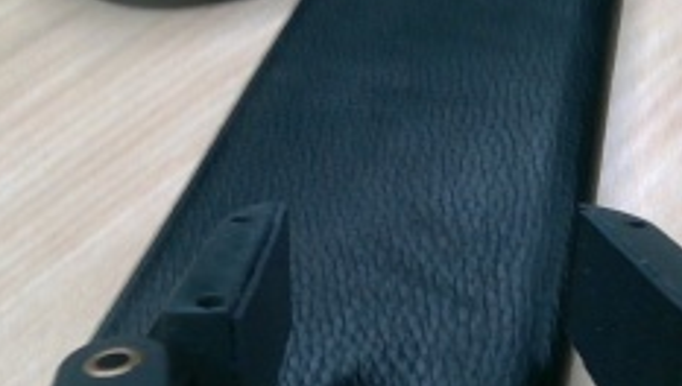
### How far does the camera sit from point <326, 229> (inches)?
5.7 inches.

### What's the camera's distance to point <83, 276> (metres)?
0.169 metres.

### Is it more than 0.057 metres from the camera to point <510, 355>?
Yes.

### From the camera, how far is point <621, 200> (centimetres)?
15.5 centimetres.

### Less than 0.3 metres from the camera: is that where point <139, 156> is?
Yes.

